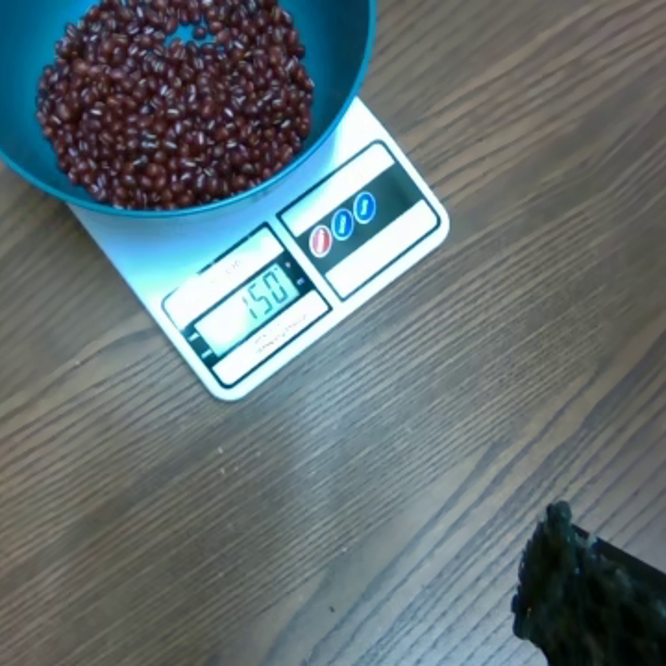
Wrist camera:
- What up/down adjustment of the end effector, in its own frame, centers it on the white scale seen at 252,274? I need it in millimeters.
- Move the gripper 33 millimeters down.
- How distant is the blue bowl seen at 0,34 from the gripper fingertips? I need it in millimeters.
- 253 millimeters.
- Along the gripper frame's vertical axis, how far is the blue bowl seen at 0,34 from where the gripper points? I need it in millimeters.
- Move 76 millimeters up.
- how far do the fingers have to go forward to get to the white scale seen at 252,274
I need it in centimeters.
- Around 21.3 centimeters to go.
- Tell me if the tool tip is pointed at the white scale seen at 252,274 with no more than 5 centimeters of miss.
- yep
